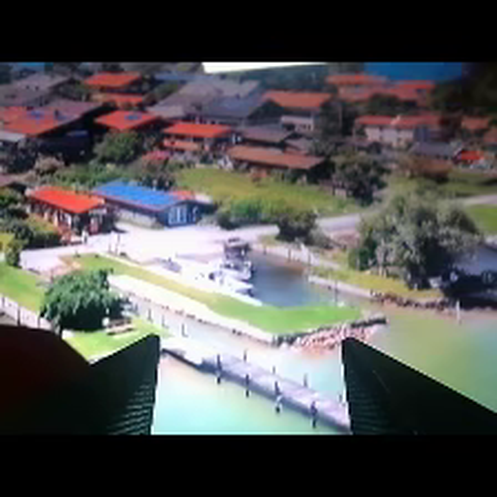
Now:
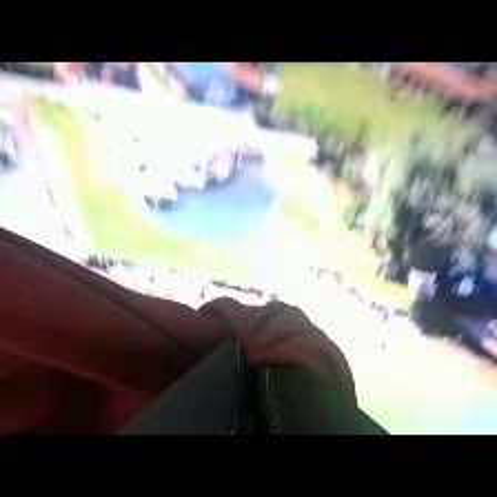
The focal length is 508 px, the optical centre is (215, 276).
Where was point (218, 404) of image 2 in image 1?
on the gripper
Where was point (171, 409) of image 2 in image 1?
on the gripper
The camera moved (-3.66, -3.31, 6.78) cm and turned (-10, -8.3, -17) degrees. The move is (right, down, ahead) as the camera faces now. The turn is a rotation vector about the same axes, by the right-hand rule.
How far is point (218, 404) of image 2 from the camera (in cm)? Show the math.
Match in image 1: it moves with the camera, so can't triangulate
Depth ≈ 11.7 cm
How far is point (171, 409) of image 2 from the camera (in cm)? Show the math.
Match in image 1: it moves with the camera, so can't triangulate
Depth ≈ 11.2 cm
